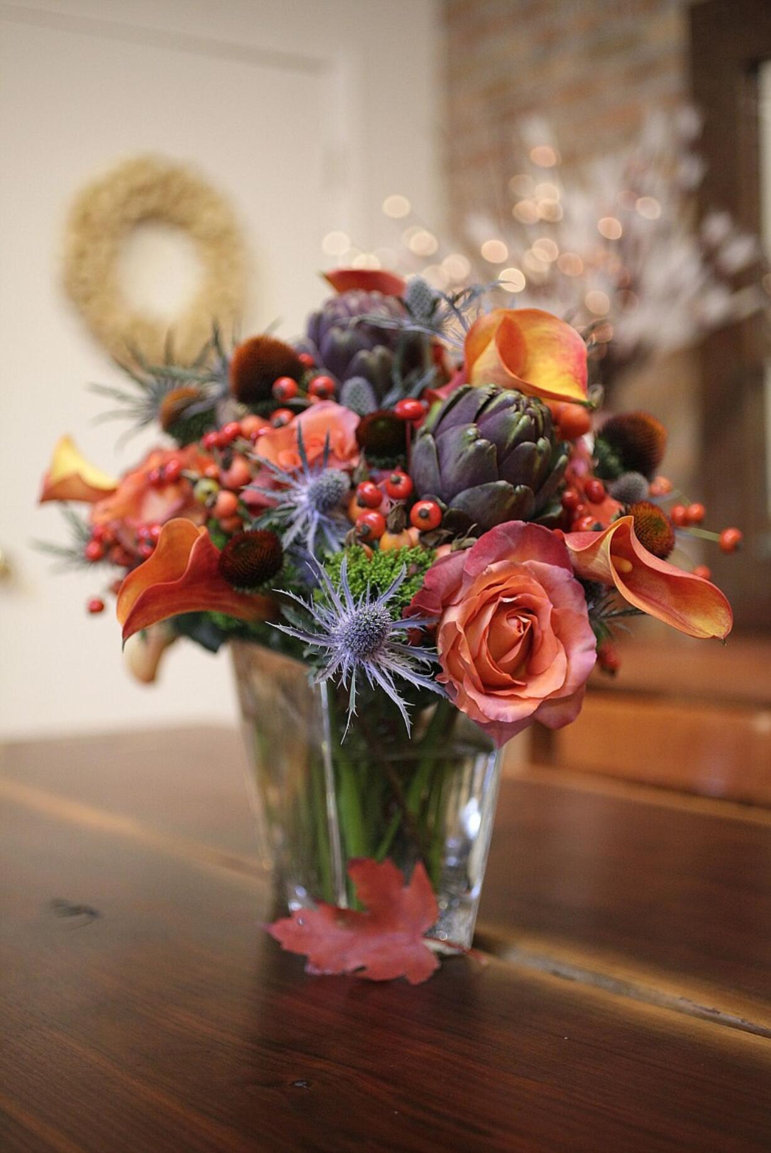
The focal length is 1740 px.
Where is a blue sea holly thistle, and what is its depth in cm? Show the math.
Pixel: (362, 639)
Edges: (290, 593), (443, 694)
Apparent size = √((443 − 290)² + (694 − 593)²) = 183 px
Actual size ≈ 7.9 cm
Distance = focal length × actual size / apparent size = 1740 × 7.9 / 183 = 75.1 cm
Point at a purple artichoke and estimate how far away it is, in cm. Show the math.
Pixel: (488, 458)
Edges: (409, 469), (566, 448)
Apparent size = √((566 − 409)² + (469 − 448)²) = 158 px
Actual size ≈ 7.1 cm
Distance = focal length × actual size / apparent size = 1740 × 7.1 / 158 = 78.2 cm
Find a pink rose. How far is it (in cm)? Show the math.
Pixel: (512, 629)
Edges: (493, 528), (528, 724)
Apparent size = √((528 − 493)² + (724 − 528)²) = 199 px
Actual size ≈ 8.6 cm
Distance = focal length × actual size / apparent size = 1740 × 8.6 / 199 = 75.2 cm
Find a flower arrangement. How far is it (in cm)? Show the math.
Pixel: (393, 541)
Edges: (65, 443), (727, 633)
Apparent size = √((727 − 65)² + (633 − 443)²) = 689 px
Actual size ≈ 32.5 cm
Distance = focal length × actual size / apparent size = 1740 × 32.5 / 689 = 82.1 cm
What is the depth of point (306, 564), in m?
0.816
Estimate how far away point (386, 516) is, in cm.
80.3
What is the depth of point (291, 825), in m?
0.908
